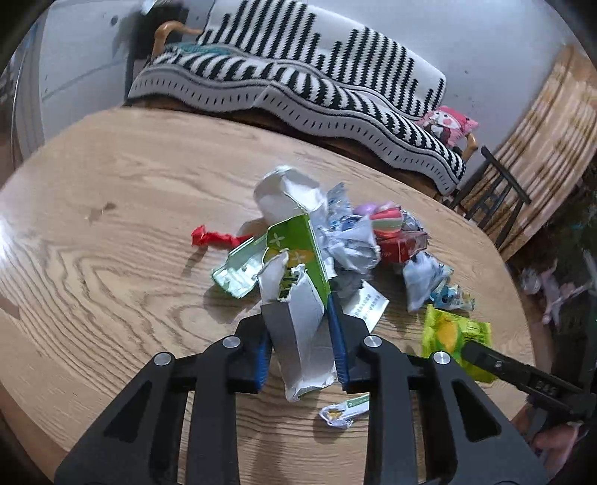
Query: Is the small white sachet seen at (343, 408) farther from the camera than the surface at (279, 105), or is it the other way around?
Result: the surface at (279, 105)
